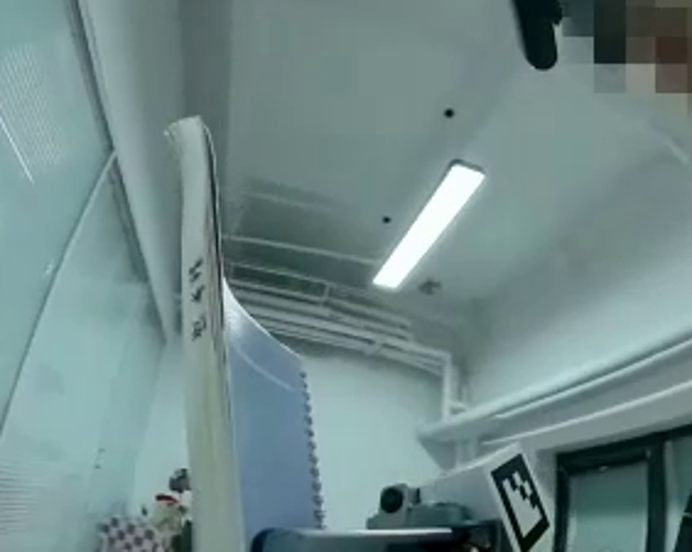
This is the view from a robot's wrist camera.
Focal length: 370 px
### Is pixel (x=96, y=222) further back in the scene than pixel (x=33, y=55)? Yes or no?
Yes

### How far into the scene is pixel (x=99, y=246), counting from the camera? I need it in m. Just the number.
1.44

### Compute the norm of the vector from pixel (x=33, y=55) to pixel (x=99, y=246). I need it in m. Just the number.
0.88

